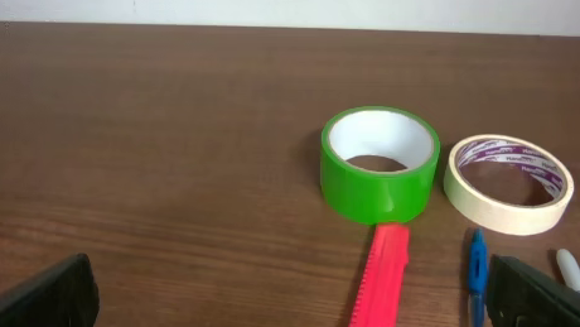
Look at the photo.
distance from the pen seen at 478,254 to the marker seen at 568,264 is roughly 0.056 m
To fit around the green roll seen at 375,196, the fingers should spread 0.081 m.
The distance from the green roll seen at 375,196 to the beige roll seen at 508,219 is 0.098 m.
